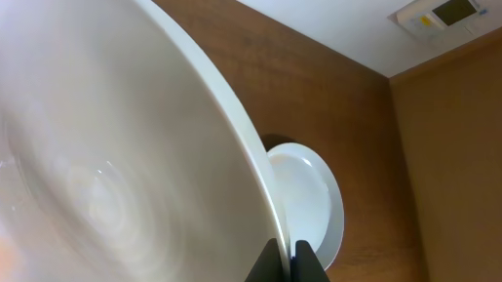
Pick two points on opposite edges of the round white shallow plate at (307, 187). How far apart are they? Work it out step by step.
Real size ~ 18.3 cm
Edge pixels: (297, 143), (326, 268)
Apparent size = sqrt((326 - 297)**2 + (268 - 143)**2) = 128 px
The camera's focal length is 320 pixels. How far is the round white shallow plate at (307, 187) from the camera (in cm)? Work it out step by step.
Distance = focal length * real size / apparent size = 320 * 18.3 / 128 = 45.8 cm
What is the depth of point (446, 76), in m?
0.738
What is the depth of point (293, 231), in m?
0.446
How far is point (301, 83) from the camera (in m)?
0.564
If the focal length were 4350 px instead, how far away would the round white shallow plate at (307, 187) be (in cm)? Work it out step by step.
Distance = focal length * real size / apparent size = 4350 * 18.3 / 128 = 621.9 cm
